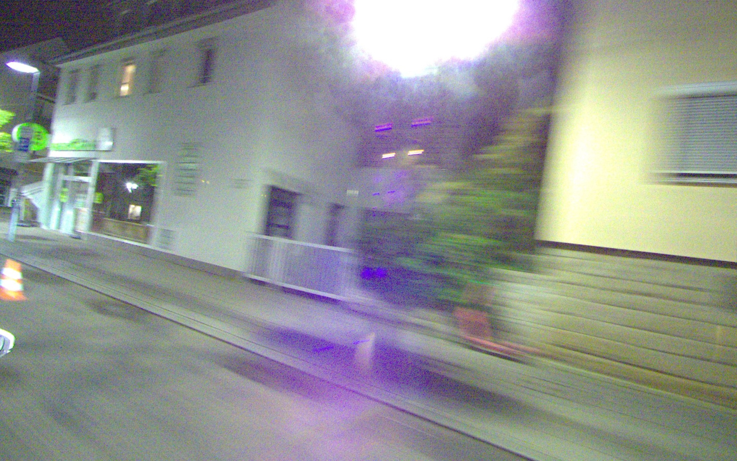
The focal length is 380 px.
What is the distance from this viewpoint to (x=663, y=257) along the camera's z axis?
17.6 feet

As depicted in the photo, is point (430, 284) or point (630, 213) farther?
point (430, 284)

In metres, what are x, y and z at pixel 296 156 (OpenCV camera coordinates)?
(-2.15, -2.38, 11.08)

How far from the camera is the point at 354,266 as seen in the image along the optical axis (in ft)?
26.3

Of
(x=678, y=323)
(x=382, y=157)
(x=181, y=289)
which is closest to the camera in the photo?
(x=678, y=323)

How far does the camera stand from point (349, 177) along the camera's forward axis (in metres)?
13.5

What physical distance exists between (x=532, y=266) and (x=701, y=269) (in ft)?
7.21

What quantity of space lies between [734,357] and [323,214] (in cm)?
1010

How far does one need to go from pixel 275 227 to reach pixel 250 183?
1.49 metres

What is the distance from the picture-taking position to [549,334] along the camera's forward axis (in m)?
5.94

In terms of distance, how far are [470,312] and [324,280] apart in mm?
3927

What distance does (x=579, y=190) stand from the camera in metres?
5.87

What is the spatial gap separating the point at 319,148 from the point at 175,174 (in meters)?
4.51

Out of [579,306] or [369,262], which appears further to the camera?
[369,262]

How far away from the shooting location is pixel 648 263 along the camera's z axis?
539cm

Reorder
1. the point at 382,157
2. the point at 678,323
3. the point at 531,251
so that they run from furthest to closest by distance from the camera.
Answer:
the point at 382,157 → the point at 531,251 → the point at 678,323

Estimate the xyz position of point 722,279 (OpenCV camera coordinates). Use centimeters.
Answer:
(463, 49, 498)

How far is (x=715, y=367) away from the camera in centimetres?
493

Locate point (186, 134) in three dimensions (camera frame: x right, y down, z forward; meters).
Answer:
(-5.59, -3.13, 11.55)

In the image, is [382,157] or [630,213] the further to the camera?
[382,157]

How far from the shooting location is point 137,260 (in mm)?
11006

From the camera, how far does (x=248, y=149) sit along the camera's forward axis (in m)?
10.1

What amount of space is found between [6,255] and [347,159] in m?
9.42
